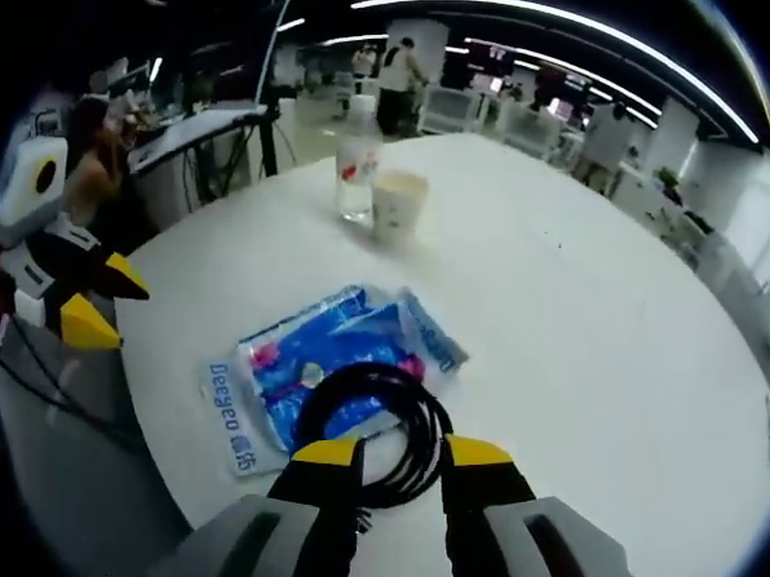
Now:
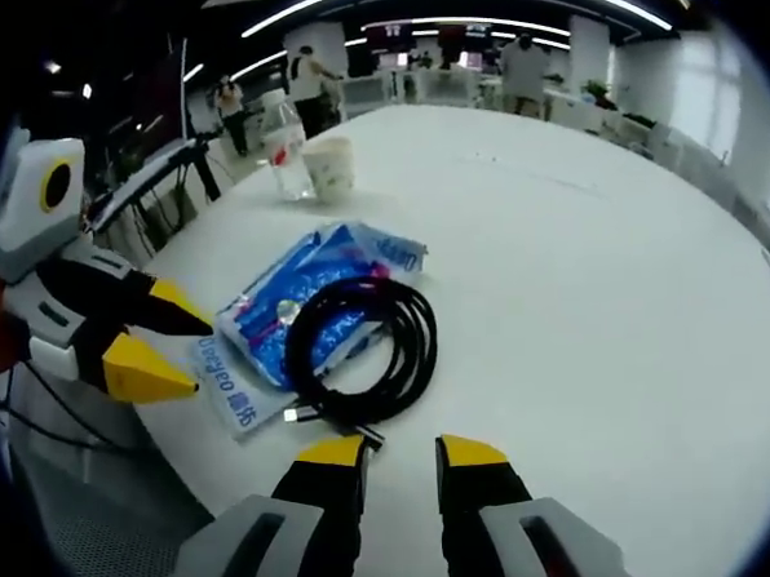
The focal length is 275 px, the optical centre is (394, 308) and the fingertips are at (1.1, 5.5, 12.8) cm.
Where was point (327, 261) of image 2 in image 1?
[366, 334]
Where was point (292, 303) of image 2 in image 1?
[318, 369]
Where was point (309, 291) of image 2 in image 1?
[339, 361]
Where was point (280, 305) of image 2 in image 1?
[306, 367]
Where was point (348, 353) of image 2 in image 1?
[360, 437]
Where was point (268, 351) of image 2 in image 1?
[282, 412]
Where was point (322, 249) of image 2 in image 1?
[364, 321]
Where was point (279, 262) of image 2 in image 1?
[315, 307]
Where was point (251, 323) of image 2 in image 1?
[271, 378]
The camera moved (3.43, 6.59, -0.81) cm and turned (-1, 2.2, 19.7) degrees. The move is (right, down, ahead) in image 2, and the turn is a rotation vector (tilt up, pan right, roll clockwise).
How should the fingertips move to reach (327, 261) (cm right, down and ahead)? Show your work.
In image 1: (366, 334)
Lens distortion: small
With the camera's turn undone = (366, 334) rotated by (1, -2.2, -19.7) degrees = (365, 339)
Parallax in y = 339 - 261 = 78 px
Pixels from centre = 339 - 308 = 31 px
Depth = (focal length × move down - pixels from centre × move ahead) / parallax = (275 × 6.59 - 31 × (-0.81)) / 78 = (1812.25 - (-25.11)) / 78 = 1837.36 / 78 = 23.6 cm
Right of the camera ≈ -6.0 cm
Down from the camera ≈ -4.1 cm
From the fingertips = (right, down, depth) - fingertips = (-6.0, -4.1, 23.6) - (1.1, 5.5, 12.8) = (-7.1, -9.6, 10.8) cm
Between the fingers? no
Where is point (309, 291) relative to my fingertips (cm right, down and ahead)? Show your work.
In image 1: (339, 361)
Lens distortion: small
With the camera's turn undone = (339, 361) rotated by (1, -2.2, -19.7) degrees = (349, 374)
Parallax in y = 374 - 291 = 83 px
Pixels from centre = 374 - 308 = 66 px
Depth = (focal length × move down - pixels from centre × move ahead) / parallax = (275 × 6.59 - 66 × (-0.81)) / 83 = (1812.25 - (-53.46)) / 83 = 1865.71 / 83 = 22.5 cm
Right of the camera ≈ -7.2 cm
Down from the camera ≈ -1.4 cm
From the fingertips = (right, down, depth) - fingertips = (-7.2, -1.4, 22.5) - (1.1, 5.5, 12.8) = (-8.3, -6.9, 9.7) cm
Between the fingers? no
